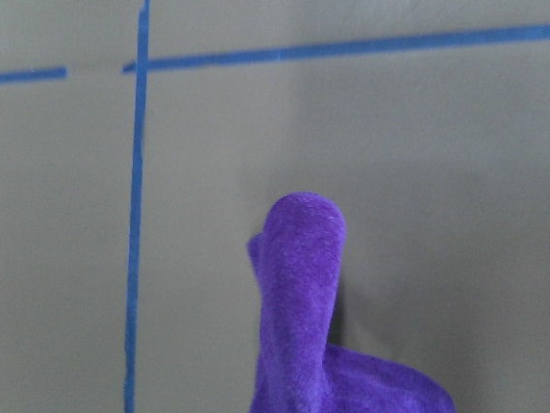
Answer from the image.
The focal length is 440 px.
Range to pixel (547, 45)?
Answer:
0.291 m.
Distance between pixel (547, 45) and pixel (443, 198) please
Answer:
0.118 m.
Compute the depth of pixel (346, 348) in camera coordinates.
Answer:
0.308 m.
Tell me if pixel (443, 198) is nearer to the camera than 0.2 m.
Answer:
No.
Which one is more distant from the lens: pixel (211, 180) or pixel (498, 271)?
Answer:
Pixel (211, 180).
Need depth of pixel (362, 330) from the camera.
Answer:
0.311 m.
